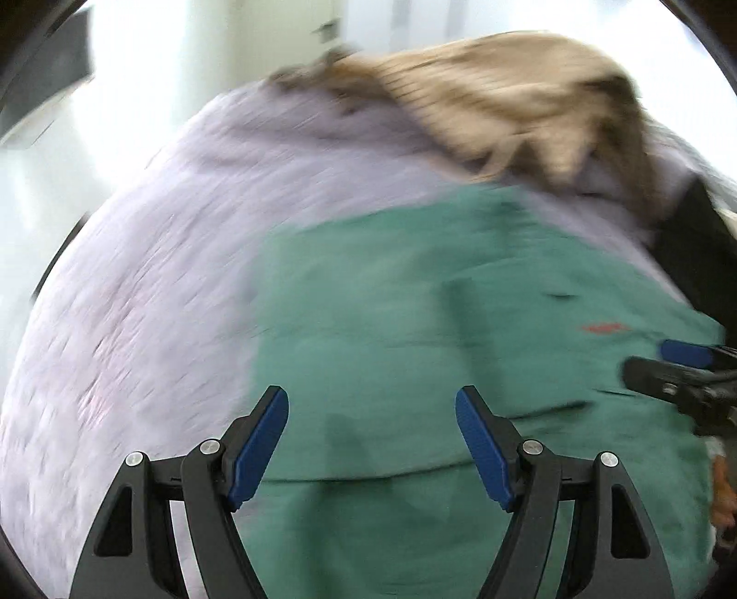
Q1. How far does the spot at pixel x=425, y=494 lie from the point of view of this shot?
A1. About 152 millimetres.

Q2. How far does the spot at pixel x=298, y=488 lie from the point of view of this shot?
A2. About 148 millimetres.

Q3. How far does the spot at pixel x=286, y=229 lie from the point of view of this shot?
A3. About 284 millimetres.

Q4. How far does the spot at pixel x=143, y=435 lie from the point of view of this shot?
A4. About 151 millimetres.

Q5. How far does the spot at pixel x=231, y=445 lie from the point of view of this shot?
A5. About 72 millimetres.

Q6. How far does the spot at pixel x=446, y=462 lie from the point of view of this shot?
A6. About 163 millimetres.

